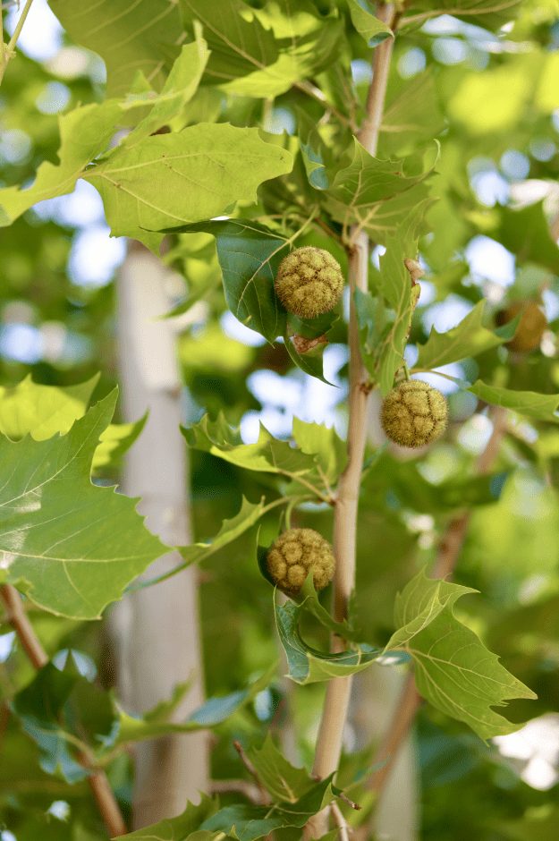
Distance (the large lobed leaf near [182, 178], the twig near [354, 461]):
5.2 inches.
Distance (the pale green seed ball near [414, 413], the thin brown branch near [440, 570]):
9.3 inches.
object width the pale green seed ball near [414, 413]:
1.0 inches.
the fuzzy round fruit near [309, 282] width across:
1.0 inches.
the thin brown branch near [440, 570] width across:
0.4 inches.
